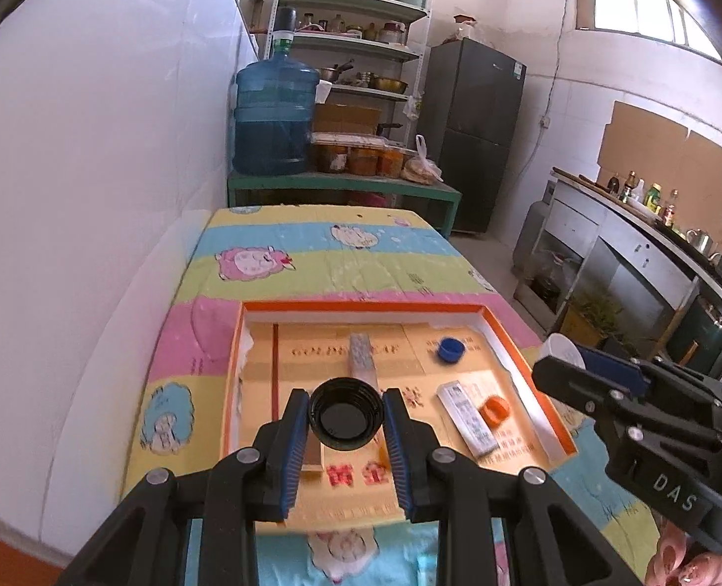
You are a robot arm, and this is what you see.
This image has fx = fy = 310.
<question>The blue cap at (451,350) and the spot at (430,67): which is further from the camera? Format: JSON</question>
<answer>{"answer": "spot at (430,67)"}</answer>
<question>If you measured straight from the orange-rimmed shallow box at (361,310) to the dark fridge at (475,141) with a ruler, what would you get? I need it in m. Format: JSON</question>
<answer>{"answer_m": 1.974}</answer>
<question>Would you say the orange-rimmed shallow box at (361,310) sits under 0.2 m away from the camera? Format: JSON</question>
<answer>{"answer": false}</answer>
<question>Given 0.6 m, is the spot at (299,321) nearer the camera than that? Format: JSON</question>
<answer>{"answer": true}</answer>
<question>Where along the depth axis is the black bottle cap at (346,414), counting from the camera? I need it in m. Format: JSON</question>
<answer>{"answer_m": 0.120}</answer>
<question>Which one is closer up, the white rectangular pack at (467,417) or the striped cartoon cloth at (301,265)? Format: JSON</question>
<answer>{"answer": "white rectangular pack"}</answer>
